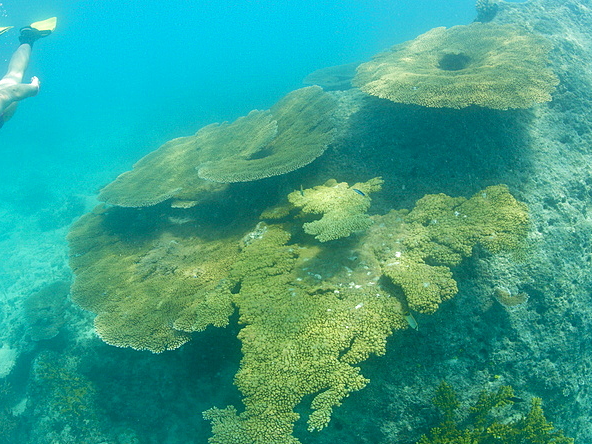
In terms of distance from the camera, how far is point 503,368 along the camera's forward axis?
4778mm

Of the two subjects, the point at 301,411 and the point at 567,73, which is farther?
the point at 567,73

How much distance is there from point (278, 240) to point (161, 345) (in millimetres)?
1804

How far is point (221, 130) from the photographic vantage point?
8124 mm

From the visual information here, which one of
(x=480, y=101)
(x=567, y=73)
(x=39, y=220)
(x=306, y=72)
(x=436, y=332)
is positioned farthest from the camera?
(x=306, y=72)

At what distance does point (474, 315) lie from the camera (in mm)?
4724

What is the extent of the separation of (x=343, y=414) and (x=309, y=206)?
92.2 inches

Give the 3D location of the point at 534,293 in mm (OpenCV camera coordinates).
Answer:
(2674, 806, 5042)

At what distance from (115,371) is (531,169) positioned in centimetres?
667

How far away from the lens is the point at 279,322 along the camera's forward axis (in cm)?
407

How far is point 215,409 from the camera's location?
13.1 feet

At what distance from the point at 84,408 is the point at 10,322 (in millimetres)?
6290

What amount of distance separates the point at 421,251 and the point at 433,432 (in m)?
1.77

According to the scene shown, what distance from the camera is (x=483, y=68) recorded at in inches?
250

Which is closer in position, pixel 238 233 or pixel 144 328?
pixel 144 328

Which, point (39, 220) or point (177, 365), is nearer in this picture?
point (177, 365)

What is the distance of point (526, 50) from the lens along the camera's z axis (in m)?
6.71

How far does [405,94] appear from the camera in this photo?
582 centimetres

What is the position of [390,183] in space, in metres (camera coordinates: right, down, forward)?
(1.28, -0.54, 5.93)

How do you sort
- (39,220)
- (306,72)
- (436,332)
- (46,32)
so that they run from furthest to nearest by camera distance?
(306,72) > (39,220) > (46,32) > (436,332)

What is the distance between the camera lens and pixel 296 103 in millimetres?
7274

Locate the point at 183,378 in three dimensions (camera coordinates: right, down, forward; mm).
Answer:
(-1554, 2133, 5605)

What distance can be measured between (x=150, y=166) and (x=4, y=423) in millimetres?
6204
